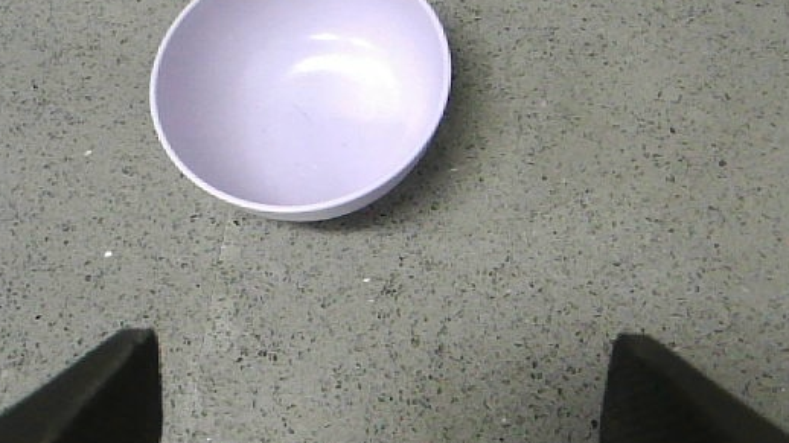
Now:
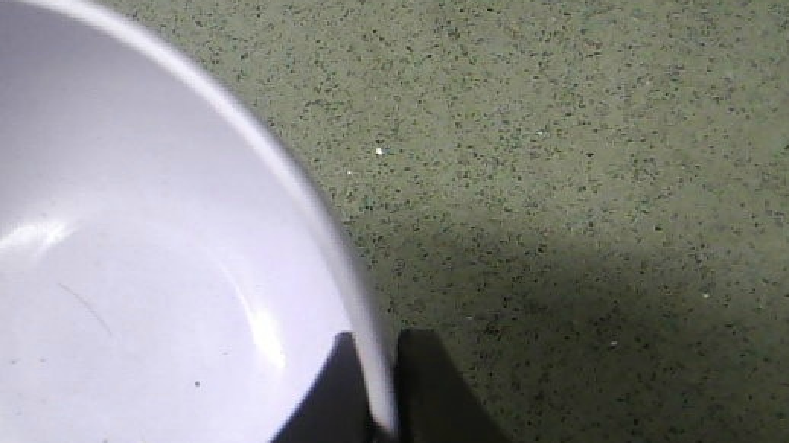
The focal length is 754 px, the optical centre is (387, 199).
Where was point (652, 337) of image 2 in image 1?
[546, 281]
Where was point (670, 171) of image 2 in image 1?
[553, 124]
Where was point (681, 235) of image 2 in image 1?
[567, 182]
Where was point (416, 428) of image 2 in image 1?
on the gripper
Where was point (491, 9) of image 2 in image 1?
out of view
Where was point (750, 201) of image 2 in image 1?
[628, 146]
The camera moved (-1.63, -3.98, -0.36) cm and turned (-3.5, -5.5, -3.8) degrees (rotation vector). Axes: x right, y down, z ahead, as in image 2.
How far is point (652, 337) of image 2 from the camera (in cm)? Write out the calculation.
In image 1: (546, 281)
Lens distortion: small
Corrected for the turn = (546, 281) rotated by (3.5, 5.5, 3.8) degrees = (618, 249)
Disparity in y = 249 - 337 = -88 px
Pixels from centre = 249 - 199 = 50 px
Depth = (focal length * move down - pixels from centre * move ahead) / disparity = (754 * (-3.98) - 50 * (-0.36)) / (-88) = (-3000.92 - (-18)) / (-88) = -2982.92 / (-88) = 33.9 cm
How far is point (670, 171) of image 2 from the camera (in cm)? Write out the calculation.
In image 1: (553, 124)
Lens distortion: small
Corrected for the turn = (553, 124) rotated by (3.5, 5.5, 3.8) degrees = (639, 89)
Disparity in y = 89 - 171 = -82 px
Pixels from centre = 89 - 199 = -110 px
Depth = (focal length * move down - pixels from centre * move ahead) / disparity = (754 * (-3.98) - (-110) * (-0.36)) / (-82) = (-3000.92 - 39.6) / (-82) = -3040.52 / (-82) = 37.1 cm
